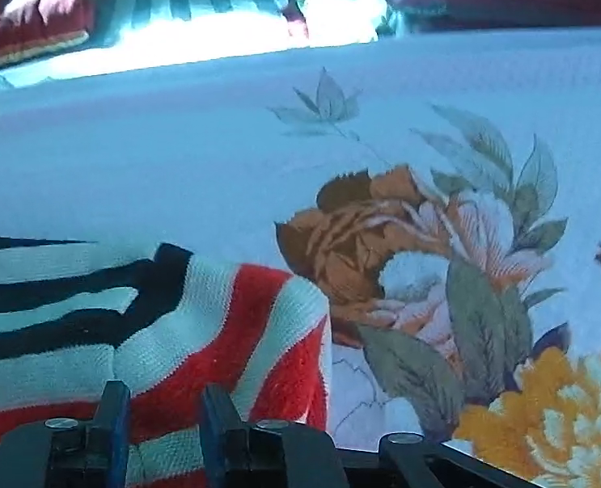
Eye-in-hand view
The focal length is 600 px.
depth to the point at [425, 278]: 26.2 cm
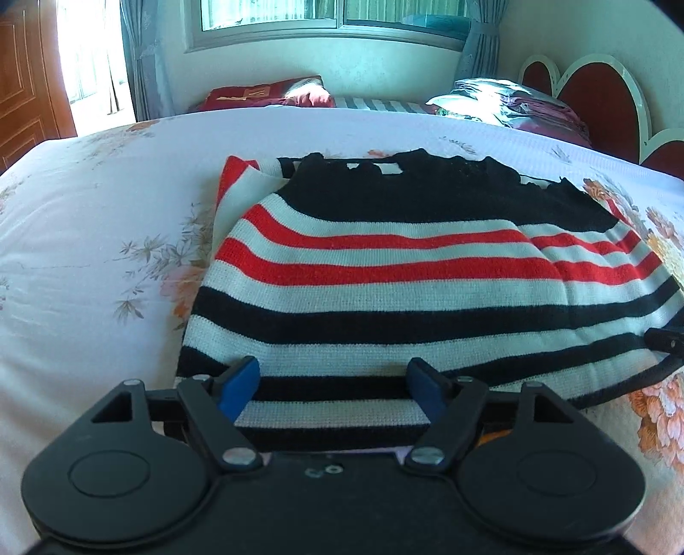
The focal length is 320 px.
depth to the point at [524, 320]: 16.1 cm
